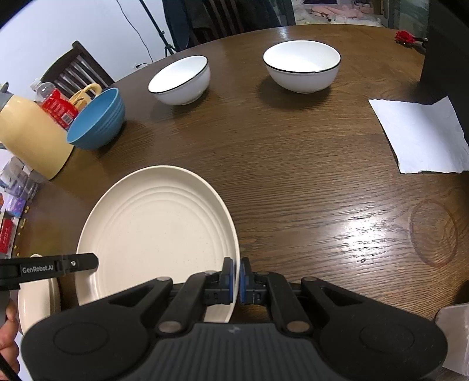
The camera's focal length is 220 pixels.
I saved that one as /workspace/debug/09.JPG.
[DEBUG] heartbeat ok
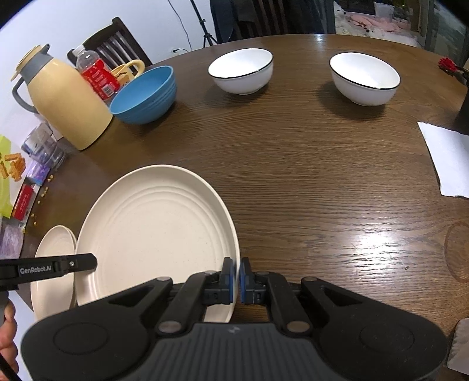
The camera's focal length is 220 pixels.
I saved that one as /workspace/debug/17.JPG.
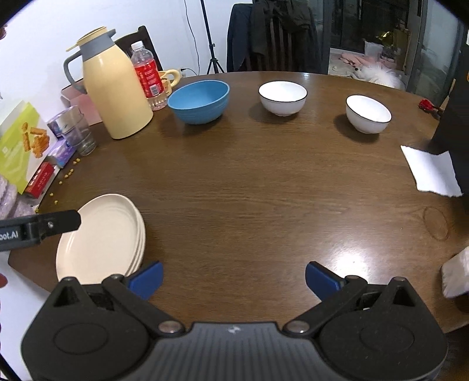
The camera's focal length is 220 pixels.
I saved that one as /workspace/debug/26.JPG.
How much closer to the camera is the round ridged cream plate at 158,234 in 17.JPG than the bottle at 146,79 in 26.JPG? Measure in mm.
292mm

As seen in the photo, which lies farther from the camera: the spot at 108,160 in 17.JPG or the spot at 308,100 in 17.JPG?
The spot at 108,160 in 17.JPG

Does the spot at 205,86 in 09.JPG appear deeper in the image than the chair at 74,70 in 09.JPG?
No

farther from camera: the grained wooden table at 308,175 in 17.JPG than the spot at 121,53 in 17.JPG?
No

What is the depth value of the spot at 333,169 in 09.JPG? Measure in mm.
230mm

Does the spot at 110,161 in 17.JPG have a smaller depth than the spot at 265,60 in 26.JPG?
Yes

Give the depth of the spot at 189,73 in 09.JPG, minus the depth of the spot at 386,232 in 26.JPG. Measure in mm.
49mm

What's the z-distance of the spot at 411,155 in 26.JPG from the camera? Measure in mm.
380mm

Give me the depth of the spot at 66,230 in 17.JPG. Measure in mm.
291mm

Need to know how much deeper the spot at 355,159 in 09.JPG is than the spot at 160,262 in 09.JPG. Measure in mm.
44mm

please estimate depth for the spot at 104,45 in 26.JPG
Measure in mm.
328mm

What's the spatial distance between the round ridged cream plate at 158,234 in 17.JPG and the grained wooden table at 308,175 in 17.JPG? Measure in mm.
184mm

